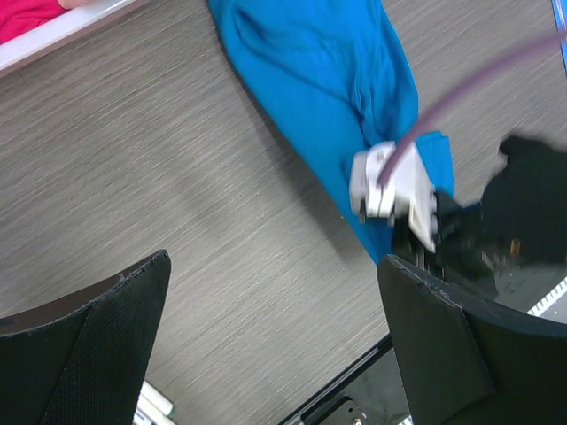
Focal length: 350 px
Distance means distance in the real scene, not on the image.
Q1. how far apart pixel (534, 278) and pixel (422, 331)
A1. 21.6 inches

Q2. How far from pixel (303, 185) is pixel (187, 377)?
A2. 10.5 inches

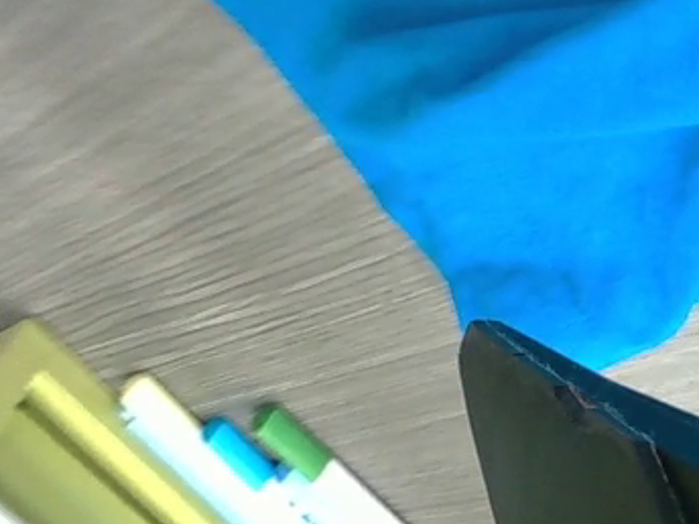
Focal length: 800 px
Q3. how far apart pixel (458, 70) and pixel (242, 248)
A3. 3.6 inches

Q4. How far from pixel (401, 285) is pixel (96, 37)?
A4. 4.3 inches

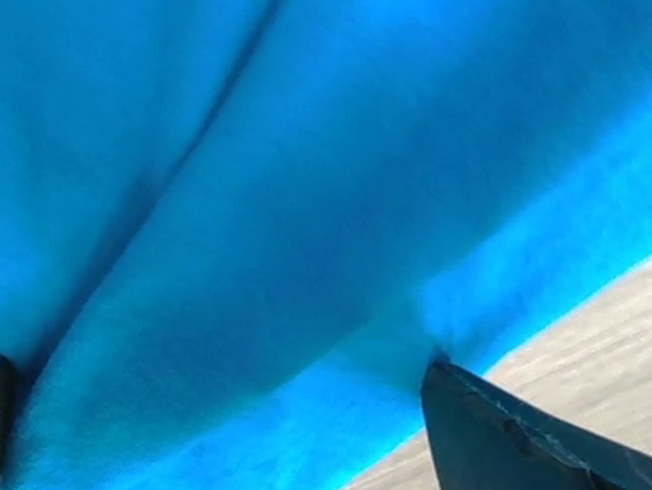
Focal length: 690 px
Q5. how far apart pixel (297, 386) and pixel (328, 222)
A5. 1.6 inches

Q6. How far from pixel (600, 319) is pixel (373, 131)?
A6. 3.0 inches

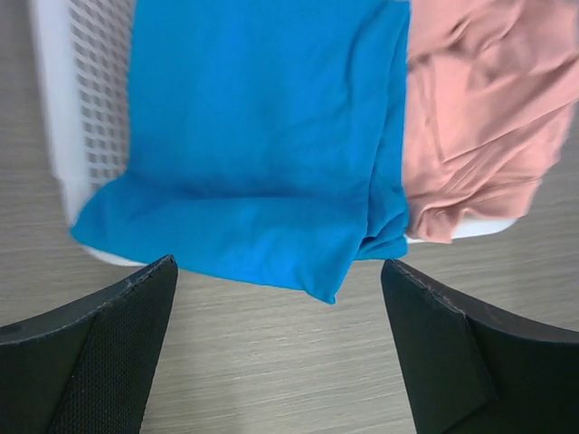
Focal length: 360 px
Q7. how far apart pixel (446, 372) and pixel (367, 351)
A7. 12.7 inches

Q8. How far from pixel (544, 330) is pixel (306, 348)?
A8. 13.0 inches

